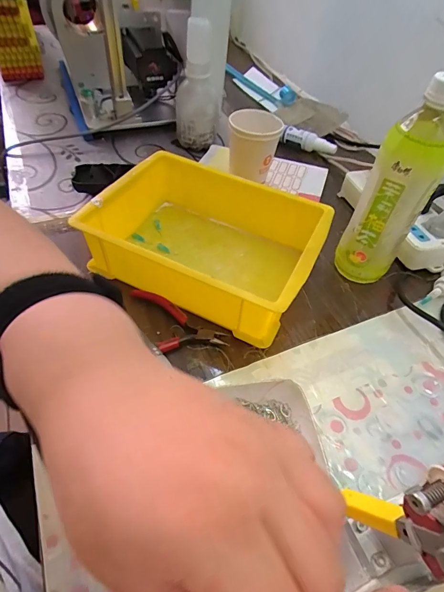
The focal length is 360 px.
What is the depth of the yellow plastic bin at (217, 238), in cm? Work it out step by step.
Endpoints: (99, 193), (303, 286)
True size ≈ 26.1 cm
Size in the image = √((303 - 99)² + (286 - 193)²) = 224 px
Depth = focal length × true size / size in the image = 360 × 26.1 / 224 = 41.9 cm
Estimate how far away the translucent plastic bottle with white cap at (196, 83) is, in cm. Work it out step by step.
Endpoints: (197, 17), (196, 150)
True size ≈ 20.9 cm
Size in the image = √((197 - 196)² + (150 - 17)²) = 133 px
Depth = focal length × true size / size in the image = 360 × 20.9 / 133 = 56.6 cm
